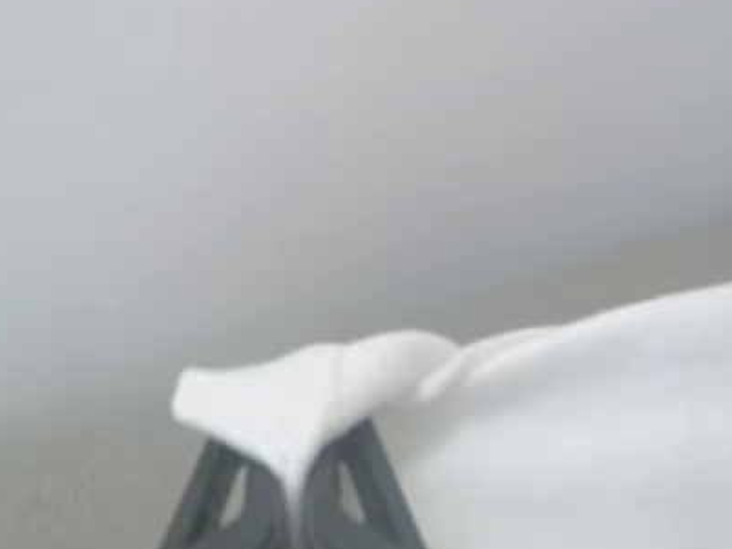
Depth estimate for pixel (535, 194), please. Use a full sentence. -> The camera sees pixel (535, 194) at a depth of 0.796 m.
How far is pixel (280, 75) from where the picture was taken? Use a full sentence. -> The estimated depth of pixel (280, 75) from the camera is 0.675 m.
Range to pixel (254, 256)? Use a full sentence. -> In camera coordinates, pixel (254, 256) has a depth of 0.743 m.
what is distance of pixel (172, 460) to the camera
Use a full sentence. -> From where the picture was taken, pixel (172, 460) is about 0.519 m away.
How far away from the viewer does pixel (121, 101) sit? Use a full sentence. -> In this image, the depth of pixel (121, 101) is roughly 0.648 m.
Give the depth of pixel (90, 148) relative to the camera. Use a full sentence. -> The distance from the camera to pixel (90, 148) is 0.657 m.
